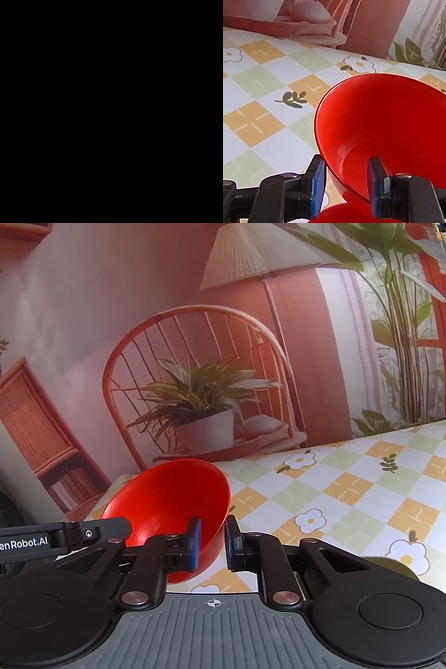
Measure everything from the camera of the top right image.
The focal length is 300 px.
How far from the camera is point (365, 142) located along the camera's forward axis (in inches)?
8.39

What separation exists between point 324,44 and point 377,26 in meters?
0.128

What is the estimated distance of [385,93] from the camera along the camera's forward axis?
213mm

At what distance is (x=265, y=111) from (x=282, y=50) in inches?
5.77

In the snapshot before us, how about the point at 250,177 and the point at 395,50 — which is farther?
the point at 395,50

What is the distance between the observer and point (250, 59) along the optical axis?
1.425ft

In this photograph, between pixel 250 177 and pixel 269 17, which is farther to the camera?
pixel 269 17

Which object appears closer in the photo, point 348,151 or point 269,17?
point 348,151

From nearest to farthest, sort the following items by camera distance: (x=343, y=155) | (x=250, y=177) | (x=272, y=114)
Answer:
(x=343, y=155) < (x=250, y=177) < (x=272, y=114)

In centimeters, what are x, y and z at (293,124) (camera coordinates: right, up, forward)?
(-5.0, -1.6, 36.6)

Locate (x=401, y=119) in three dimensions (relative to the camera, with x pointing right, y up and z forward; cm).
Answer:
(4.9, -0.6, 21.6)

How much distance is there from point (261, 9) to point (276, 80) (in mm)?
211

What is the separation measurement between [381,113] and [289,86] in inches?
8.88

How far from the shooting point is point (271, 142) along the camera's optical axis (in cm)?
33.6

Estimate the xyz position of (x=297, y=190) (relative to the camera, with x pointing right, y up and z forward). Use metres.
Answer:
(-0.013, -0.029, 0.106)

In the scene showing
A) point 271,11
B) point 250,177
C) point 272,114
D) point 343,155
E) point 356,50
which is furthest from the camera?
point 356,50

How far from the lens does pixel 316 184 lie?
111 millimetres

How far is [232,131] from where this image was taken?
0.328 m

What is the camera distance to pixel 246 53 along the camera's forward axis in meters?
0.439

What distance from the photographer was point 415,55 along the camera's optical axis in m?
0.735

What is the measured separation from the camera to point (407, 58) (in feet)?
2.398

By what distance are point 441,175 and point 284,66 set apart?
0.313 metres

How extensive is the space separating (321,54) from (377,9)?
20.5 cm
